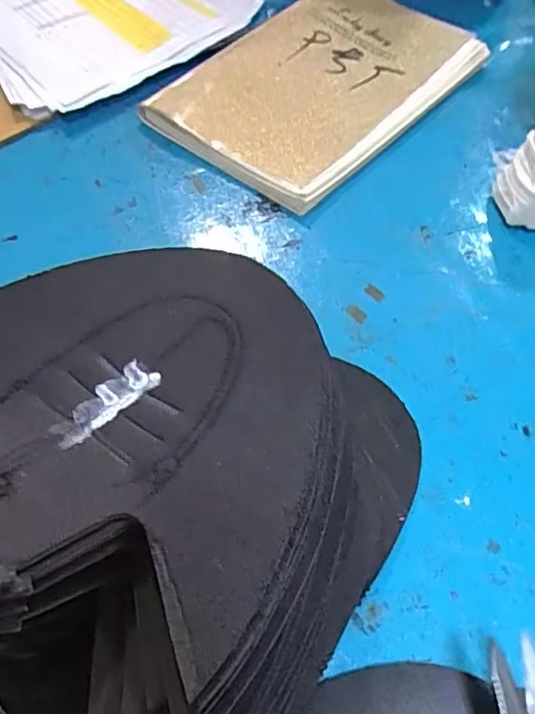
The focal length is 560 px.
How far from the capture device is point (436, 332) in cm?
34.3

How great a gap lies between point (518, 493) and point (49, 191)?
390 mm

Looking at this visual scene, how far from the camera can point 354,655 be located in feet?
0.811

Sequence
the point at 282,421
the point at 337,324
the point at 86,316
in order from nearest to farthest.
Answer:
the point at 282,421
the point at 86,316
the point at 337,324

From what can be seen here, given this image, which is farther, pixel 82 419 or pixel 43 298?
pixel 43 298

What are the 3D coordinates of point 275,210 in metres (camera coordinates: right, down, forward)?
(0.007, -0.106, 0.410)

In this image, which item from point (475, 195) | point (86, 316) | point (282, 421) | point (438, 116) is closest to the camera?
point (282, 421)

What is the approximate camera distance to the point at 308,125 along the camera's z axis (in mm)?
447

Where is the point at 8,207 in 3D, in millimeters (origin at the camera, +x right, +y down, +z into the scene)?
(-191, -110, 429)

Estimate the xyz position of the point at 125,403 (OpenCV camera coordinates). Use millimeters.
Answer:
(-57, 19, 230)

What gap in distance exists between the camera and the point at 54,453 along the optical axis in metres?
0.208

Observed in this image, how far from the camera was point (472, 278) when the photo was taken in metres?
0.369

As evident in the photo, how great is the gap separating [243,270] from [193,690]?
0.586ft

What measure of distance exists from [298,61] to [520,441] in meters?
0.366

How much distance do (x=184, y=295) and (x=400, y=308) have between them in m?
0.153

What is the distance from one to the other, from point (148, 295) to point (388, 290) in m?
0.166

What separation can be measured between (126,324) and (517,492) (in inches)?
8.45

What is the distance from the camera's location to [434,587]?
0.263 m

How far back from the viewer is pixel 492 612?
0.255m

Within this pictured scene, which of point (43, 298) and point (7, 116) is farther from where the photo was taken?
point (7, 116)

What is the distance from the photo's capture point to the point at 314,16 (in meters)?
0.512

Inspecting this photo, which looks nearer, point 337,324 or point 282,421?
point 282,421

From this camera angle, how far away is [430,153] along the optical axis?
432 mm
